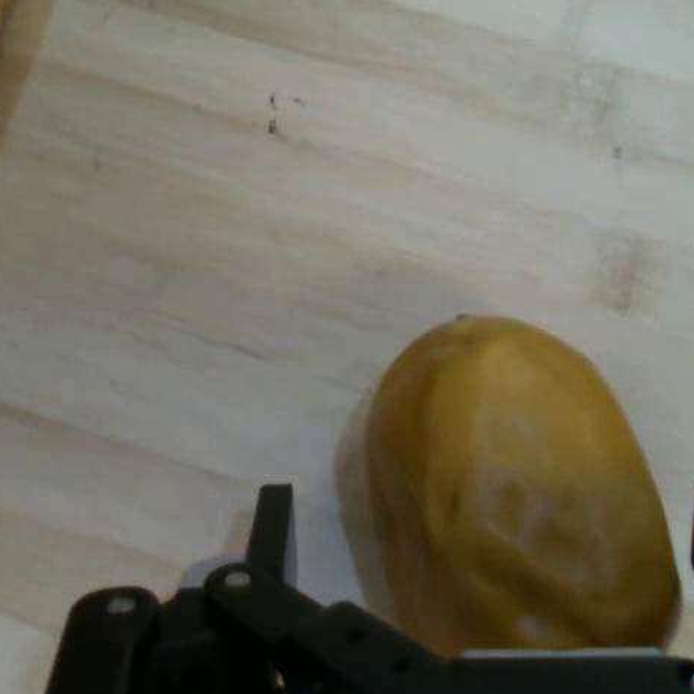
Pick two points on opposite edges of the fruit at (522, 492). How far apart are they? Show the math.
Physical size: about 5.8 cm
Endpoints: (374, 534), (645, 458)
Size in pixels = sqrt((645 - 374)^2 + (534 - 458)^2) = 281 px
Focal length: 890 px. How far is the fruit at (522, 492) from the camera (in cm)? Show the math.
Depth = focal length * physical size / size in pixels = 890 * 5.8 / 281 = 18.4 cm
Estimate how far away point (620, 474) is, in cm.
17.2
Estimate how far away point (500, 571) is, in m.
0.164
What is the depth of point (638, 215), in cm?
23.9
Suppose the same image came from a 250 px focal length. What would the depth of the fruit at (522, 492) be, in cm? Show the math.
Depth = focal length * physical size / size in pixels = 250 * 5.8 / 281 = 5.2 cm
